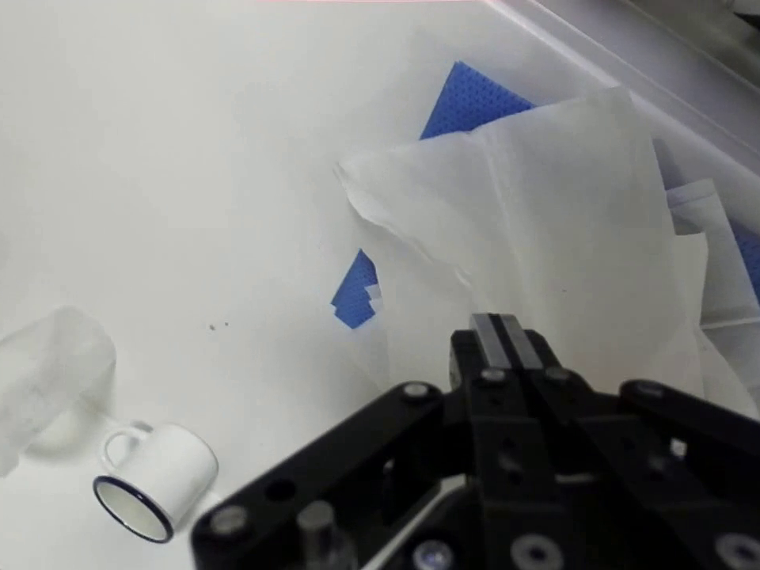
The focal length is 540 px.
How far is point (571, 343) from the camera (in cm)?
29.9
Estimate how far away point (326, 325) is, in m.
0.385
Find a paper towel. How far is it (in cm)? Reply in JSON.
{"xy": [570, 198], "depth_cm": 25.6}
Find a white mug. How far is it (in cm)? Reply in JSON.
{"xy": [162, 475], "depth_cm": 51.3}
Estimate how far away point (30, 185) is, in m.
0.437
